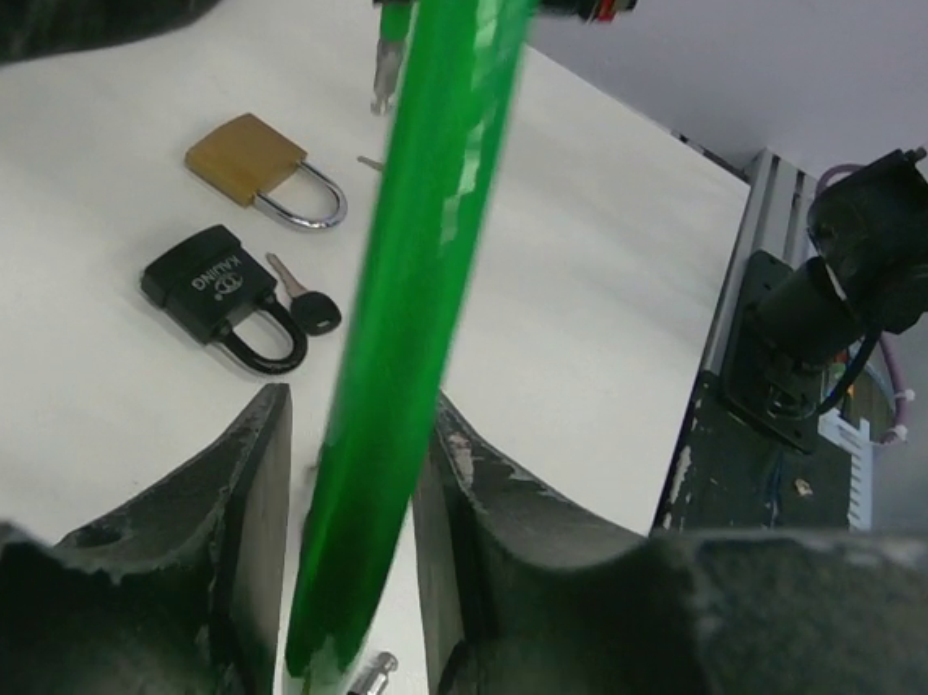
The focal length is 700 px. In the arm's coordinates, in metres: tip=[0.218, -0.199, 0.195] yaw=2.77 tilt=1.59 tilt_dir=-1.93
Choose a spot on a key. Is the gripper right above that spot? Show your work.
Key: at (312, 309)
Going straight down, the gripper lands at: (231, 640)
Offset right in the picture ≈ 0.025 m
Offset up in the picture ≈ 0.176 m
Picture right, in the arm's axes = (cos(yaw), sin(yaw)) = (cos(2.77), sin(2.77)) = (-0.932, 0.363)
Picture up, in the arm's axes = (-sin(yaw), cos(yaw)) = (-0.363, -0.932)
Move = offset right · picture right + offset up · picture up = 0.025 · (-0.932, 0.363) + 0.176 · (-0.363, -0.932) = (-0.087, -0.155) m
Target = tip + move = (0.218, -0.199) + (-0.087, -0.155) = (0.131, -0.354) m
Distance to move = √((-0.087)² + (-0.155)²) = 0.178 m
Lined up (within 0.02 m)? 0.178 ≥ 0.02, so no
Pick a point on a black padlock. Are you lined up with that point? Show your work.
Black padlock: at (208, 281)
Going straight down, the gripper lands at: (231, 640)
Offset right in the picture ≈ -0.034 m
Offset up in the picture ≈ 0.163 m
Picture right, in the arm's axes = (cos(yaw), sin(yaw)) = (cos(2.77), sin(2.77)) = (-0.932, 0.363)
Picture up, in the arm's axes = (-sin(yaw), cos(yaw)) = (-0.363, -0.932)
Move = offset right · picture right + offset up · picture up = -0.034 · (-0.932, 0.363) + 0.163 · (-0.363, -0.932) = (-0.027, -0.164) m
Target = tip + move = (0.218, -0.199) + (-0.027, -0.164) = (0.191, -0.363) m
Distance to move = √((-0.027)² + (-0.164)²) = 0.166 m
Lined up (within 0.02 m)? 0.166 ≥ 0.02, so no
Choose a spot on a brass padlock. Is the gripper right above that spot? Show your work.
Brass padlock: at (241, 158)
Going straight down, the gripper lands at: (231, 640)
Offset right in the picture ≈ -0.029 m
Offset up in the picture ≈ 0.279 m
Picture right, in the arm's axes = (cos(yaw), sin(yaw)) = (cos(2.77), sin(2.77)) = (-0.932, 0.363)
Picture up, in the arm's axes = (-sin(yaw), cos(yaw)) = (-0.363, -0.932)
Move = offset right · picture right + offset up · picture up = -0.029 · (-0.932, 0.363) + 0.279 · (-0.363, -0.932) = (-0.074, -0.271) m
Target = tip + move = (0.218, -0.199) + (-0.074, -0.271) = (0.144, -0.470) m
Distance to move = √((-0.074)² + (-0.271)²) = 0.281 m
Lined up (within 0.02 m)? 0.281 ≥ 0.02, so no
